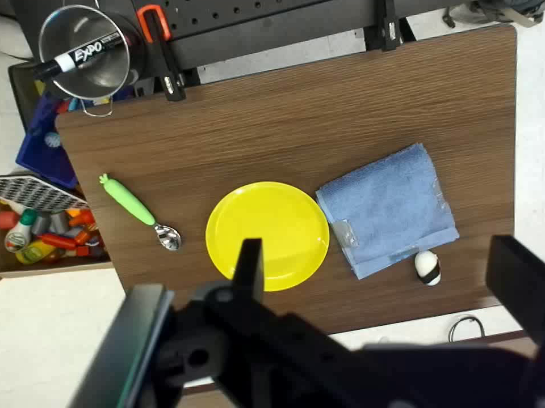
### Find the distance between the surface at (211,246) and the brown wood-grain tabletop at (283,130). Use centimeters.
20.6 cm

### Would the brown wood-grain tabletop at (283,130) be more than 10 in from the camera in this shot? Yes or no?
yes

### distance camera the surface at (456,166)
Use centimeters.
59.6 cm

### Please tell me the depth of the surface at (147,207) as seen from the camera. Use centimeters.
62.9 cm

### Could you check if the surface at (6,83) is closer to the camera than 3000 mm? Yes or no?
yes

